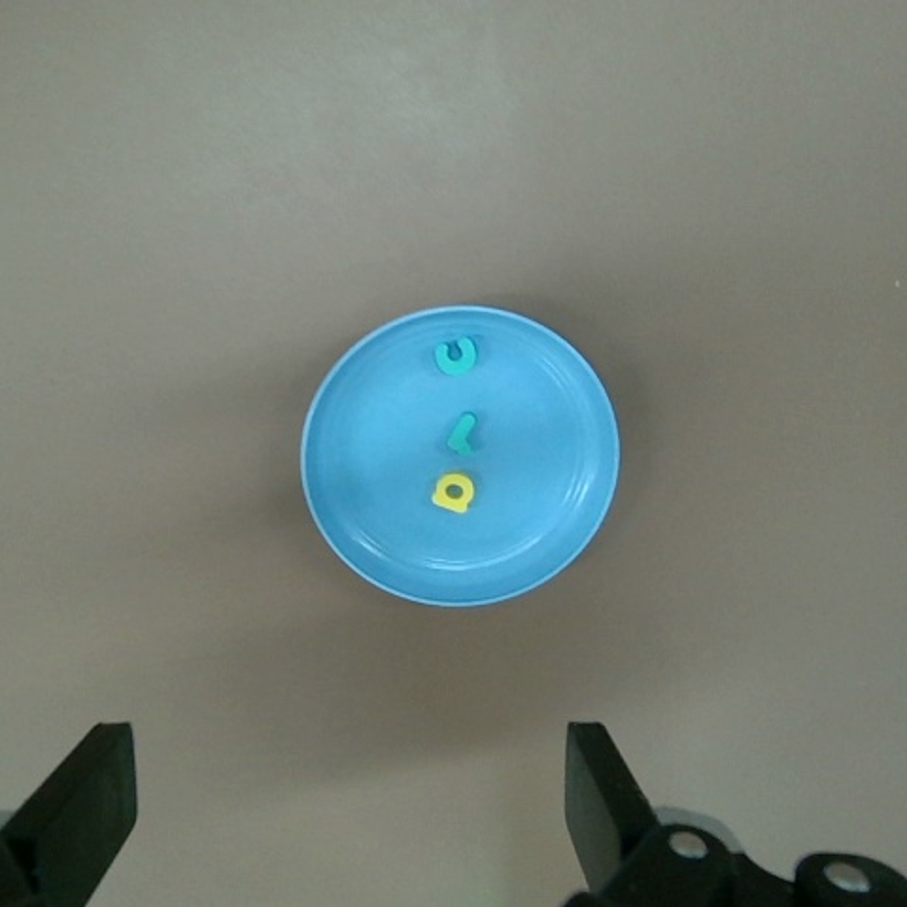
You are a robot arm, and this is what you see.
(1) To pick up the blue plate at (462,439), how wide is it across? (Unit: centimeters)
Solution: 19.6 centimeters
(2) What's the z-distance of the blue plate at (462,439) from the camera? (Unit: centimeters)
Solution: 46.5 centimeters
